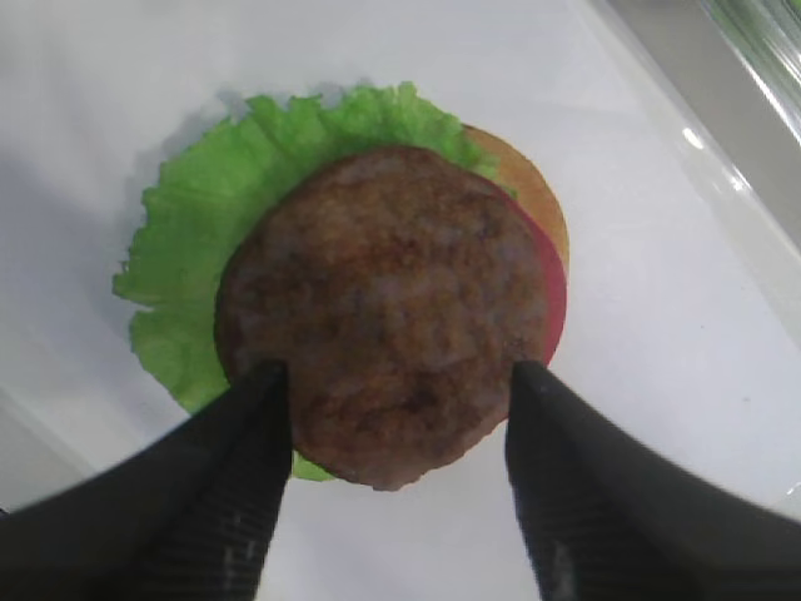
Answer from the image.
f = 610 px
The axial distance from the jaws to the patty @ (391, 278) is 4.5 centimetres.
